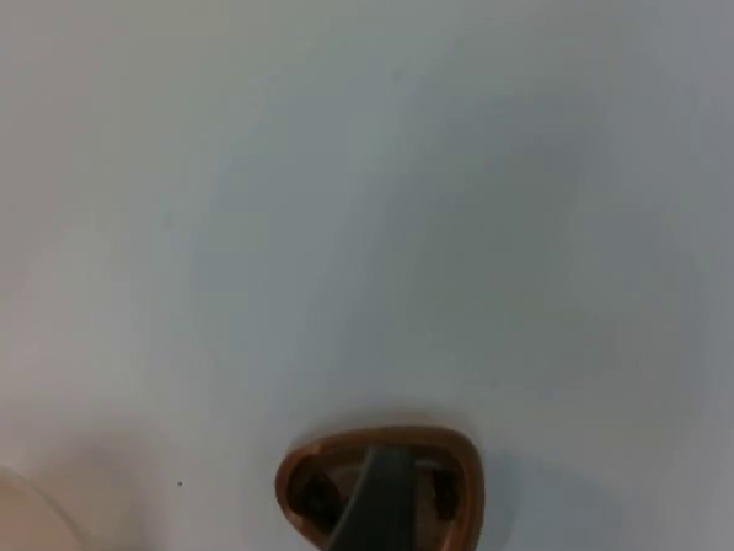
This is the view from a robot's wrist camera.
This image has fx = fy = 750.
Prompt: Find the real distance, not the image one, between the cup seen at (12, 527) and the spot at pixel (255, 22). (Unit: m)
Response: 0.29 meters

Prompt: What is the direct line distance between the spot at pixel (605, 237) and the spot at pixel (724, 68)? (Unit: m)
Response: 0.11 meters

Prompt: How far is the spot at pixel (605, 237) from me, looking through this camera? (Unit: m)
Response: 0.38 meters

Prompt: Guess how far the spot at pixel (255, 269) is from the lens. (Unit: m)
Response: 0.38 meters

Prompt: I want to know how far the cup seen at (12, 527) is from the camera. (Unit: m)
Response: 0.36 meters

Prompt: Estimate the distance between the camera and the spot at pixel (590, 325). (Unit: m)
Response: 0.37 meters

